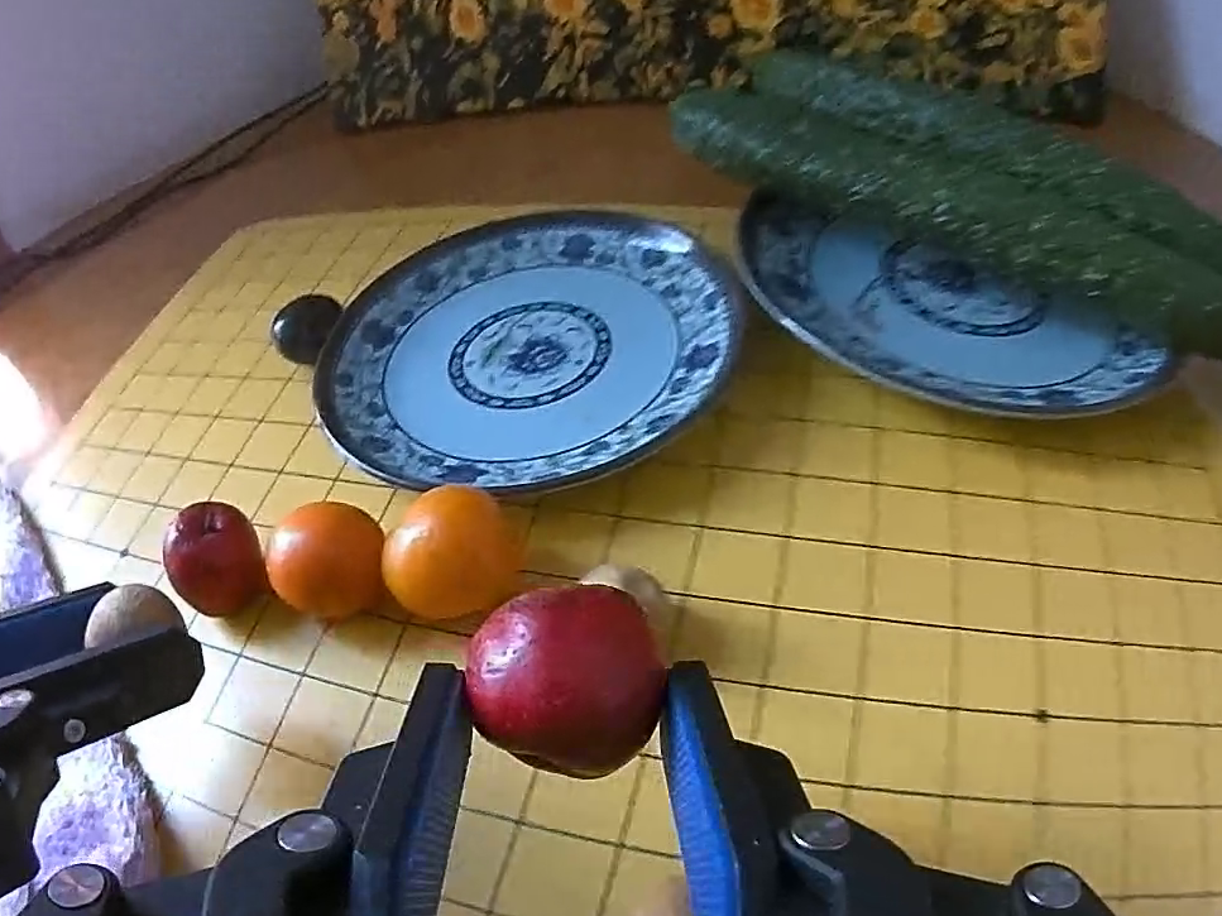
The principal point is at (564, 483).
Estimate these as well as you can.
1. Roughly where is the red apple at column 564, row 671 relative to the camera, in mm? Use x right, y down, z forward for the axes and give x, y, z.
-1, 26, 106
